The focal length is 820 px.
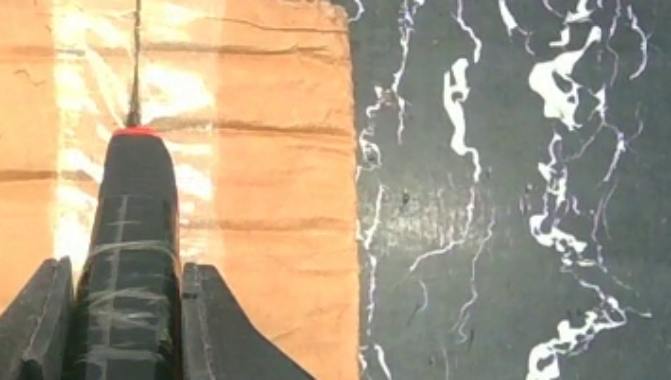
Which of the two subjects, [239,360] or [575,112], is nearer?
[239,360]

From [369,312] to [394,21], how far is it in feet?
0.53

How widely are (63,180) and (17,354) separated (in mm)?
136

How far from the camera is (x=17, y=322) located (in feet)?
0.35

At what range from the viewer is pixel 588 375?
1.504ft

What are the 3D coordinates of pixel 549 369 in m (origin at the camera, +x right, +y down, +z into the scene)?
(0.108, 0.094, 0.456)

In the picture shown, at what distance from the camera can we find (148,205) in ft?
0.45

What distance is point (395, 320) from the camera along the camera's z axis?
0.45m

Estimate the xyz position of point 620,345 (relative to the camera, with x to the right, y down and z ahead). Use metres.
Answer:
(0.145, 0.081, 0.462)

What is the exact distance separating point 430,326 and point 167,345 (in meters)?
0.35

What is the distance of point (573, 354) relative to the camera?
1.505 feet

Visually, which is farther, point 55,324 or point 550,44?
point 550,44

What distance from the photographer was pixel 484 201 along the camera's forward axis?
463mm

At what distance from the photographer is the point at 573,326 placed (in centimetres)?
46.1

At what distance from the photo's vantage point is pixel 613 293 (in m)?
0.47

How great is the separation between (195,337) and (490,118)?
0.38m

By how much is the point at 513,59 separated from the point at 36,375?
41.1cm

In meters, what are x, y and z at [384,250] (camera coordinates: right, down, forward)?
(0.024, 0.033, 0.454)

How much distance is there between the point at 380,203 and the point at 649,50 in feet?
0.55

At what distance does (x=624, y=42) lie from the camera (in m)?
0.48
